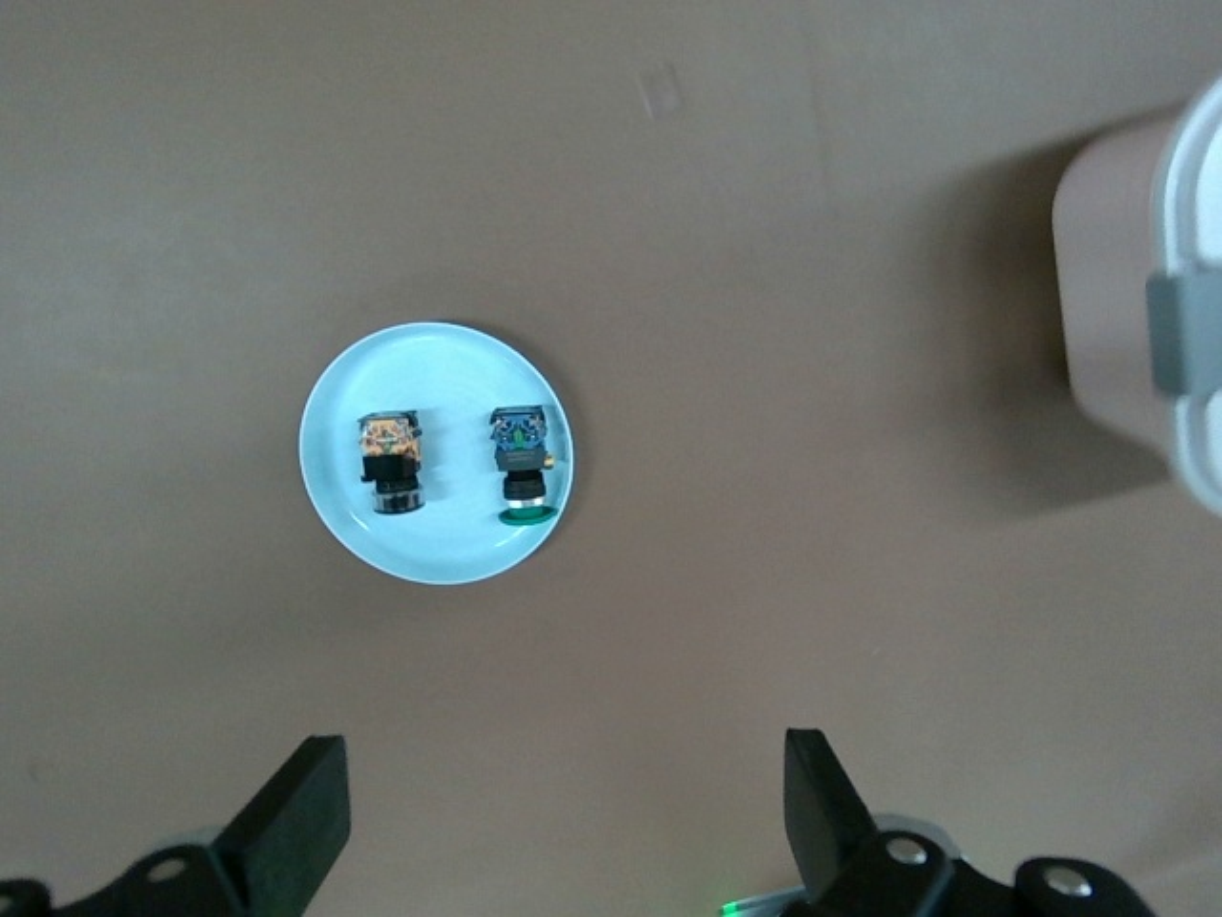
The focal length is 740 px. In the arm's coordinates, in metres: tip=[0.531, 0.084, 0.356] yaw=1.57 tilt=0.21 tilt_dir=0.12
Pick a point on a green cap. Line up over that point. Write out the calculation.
Green cap: pixel (526, 516)
Spot straight below the gripper: (588, 403)
Offset right in the picture ≈ -0.044 m
Offset up in the picture ≈ -0.073 m
Picture right, in the arm's axes = (cos(yaw), sin(yaw)) = (cos(1.57), sin(1.57)) = (0.001, 1.000)
Picture up, in the arm's axes = (-sin(yaw), cos(yaw)) = (-1.000, 0.001)
Move = offset right × picture right + offset up × picture up = -0.044 × (0.001, 1.000) + (-0.073) × (-1.000, 0.001) = (0.073, -0.044) m
New position = tip + move = (0.531, 0.084) + (0.073, -0.044) = (0.604, 0.040) m
Distance to move = √(0.073² + (-0.044)²) = 0.085 m
Already lined up (within 0.02 m)? 0.085 ≥ 0.02, so no
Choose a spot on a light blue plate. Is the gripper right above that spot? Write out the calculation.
Light blue plate: pixel (442, 365)
Spot straight below the gripper: (588, 403)
Offset right in the picture ≈ -0.098 m
Offset up in the picture ≈ 0.029 m
Picture right, in the arm's axes = (cos(yaw), sin(yaw)) = (cos(1.57), sin(1.57)) = (0.001, 1.000)
Picture up, in the arm's axes = (-sin(yaw), cos(yaw)) = (-1.000, 0.001)
Move = offset right × picture right + offset up × picture up = -0.098 × (0.001, 1.000) + 0.029 × (-1.000, 0.001) = (-0.029, -0.098) m
New position = tip + move = (0.531, 0.084) + (-0.029, -0.098) = (0.502, -0.014) m
Distance to move = √((-0.029)² + (-0.098)²) = 0.102 m
Lined up (within 0.02 m)? 0.102 ≥ 0.02, so no
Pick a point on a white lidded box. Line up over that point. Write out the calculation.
White lidded box: pixel (1165, 287)
Spot straight below the gripper: (588, 403)
Offset right in the picture ≈ 0.290 m
Offset up in the picture ≈ 0.082 m
Picture right, in the arm's axes = (cos(yaw), sin(yaw)) = (cos(1.57), sin(1.57)) = (0.001, 1.000)
Picture up, in the arm's axes = (-sin(yaw), cos(yaw)) = (-1.000, 0.001)
Move = offset right × picture right + offset up × picture up = 0.290 × (0.001, 1.000) + 0.082 × (-1.000, 0.001) = (-0.082, 0.290) m
New position = tip + move = (0.531, 0.084) + (-0.082, 0.290) = (0.449, 0.374) m
Distance to move = √((-0.082)² + 0.290²) = 0.301 m
Already lined up (within 0.02 m)? 0.301 ≥ 0.02, so no
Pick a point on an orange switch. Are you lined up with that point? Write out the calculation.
Orange switch: pixel (392, 461)
Spot straight below the gripper: (588, 403)
Offset right in the picture ≈ -0.130 m
Offset up in the picture ≈ -0.030 m
Picture right, in the arm's axes = (cos(yaw), sin(yaw)) = (cos(1.57), sin(1.57)) = (0.001, 1.000)
Picture up, in the arm's axes = (-sin(yaw), cos(yaw)) = (-1.000, 0.001)
Move = offset right × picture right + offset up × picture up = -0.130 × (0.001, 1.000) + (-0.030) × (-1.000, 0.001) = (0.030, -0.130) m
New position = tip + move = (0.531, 0.084) + (0.030, -0.130) = (0.561, -0.046) m
Distance to move = √(0.030² + (-0.130)²) = 0.133 m
Lined up (within 0.02 m)? 0.133 ≥ 0.02, so no
